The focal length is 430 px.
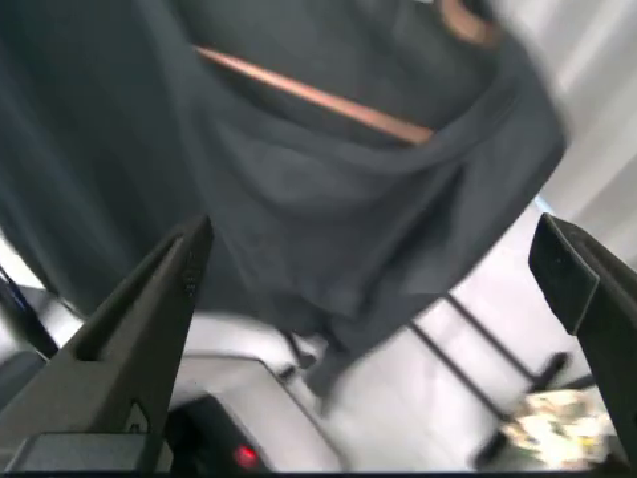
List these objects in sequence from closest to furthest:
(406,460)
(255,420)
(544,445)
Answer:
(544,445), (255,420), (406,460)

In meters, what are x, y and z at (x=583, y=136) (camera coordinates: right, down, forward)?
(0.761, -0.296, 1.188)

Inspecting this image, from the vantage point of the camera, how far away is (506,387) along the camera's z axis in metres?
1.084

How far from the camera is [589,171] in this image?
121.6 centimetres

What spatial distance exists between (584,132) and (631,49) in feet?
0.812

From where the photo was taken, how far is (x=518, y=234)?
1.344m

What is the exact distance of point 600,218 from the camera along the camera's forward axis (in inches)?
49.46

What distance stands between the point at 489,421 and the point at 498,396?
70 mm

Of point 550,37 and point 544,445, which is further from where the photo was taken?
point 550,37

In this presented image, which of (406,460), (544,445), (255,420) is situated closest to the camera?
(544,445)

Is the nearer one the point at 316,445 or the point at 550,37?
the point at 316,445

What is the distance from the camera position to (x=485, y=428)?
3.374ft

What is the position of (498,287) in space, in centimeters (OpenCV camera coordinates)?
(53.1, 14.3, 123.9)

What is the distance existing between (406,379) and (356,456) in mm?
222

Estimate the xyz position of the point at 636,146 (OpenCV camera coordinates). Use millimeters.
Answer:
(832, -242, 1071)

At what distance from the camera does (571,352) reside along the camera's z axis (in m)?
1.136

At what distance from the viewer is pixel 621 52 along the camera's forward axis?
99.7cm

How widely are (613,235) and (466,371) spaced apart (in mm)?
646

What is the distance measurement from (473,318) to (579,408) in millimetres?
608

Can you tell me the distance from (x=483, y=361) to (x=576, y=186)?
62.1cm

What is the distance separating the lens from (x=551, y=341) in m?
1.160

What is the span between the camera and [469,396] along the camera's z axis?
1066 mm

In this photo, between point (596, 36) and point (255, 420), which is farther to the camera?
point (596, 36)
